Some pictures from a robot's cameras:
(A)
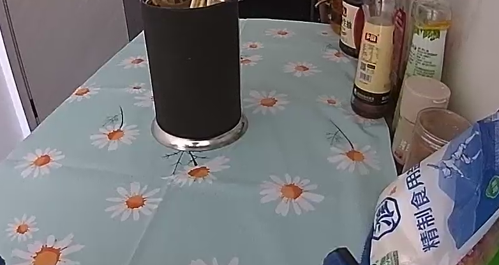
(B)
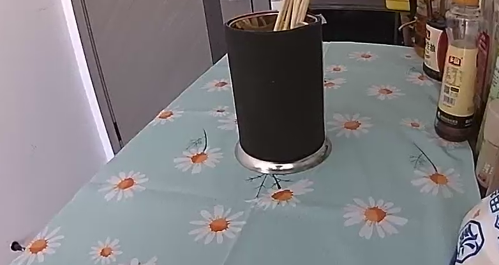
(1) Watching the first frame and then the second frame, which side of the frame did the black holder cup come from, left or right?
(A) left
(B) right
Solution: A
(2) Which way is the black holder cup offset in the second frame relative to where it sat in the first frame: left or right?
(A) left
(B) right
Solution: B
